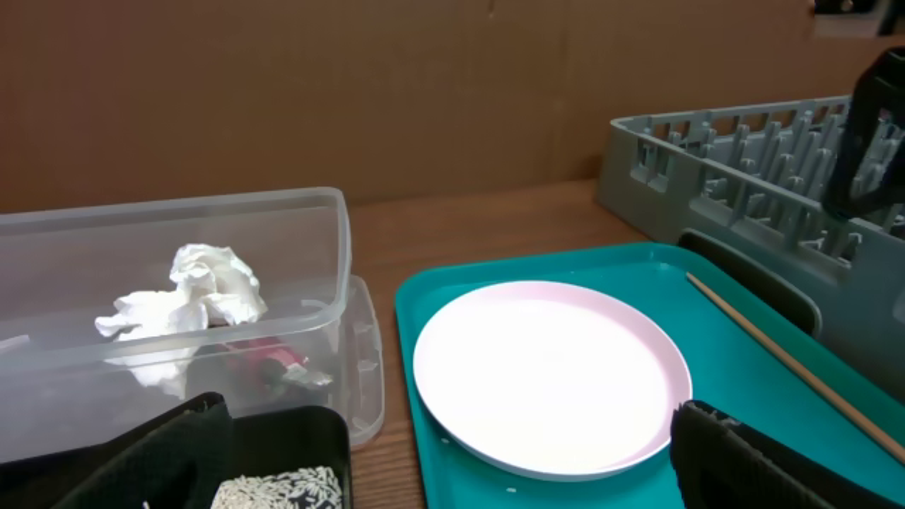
Which of the two, the plate at (555, 379) or the teal tray at (743, 382), is closer to the fingers of the gripper?
the plate
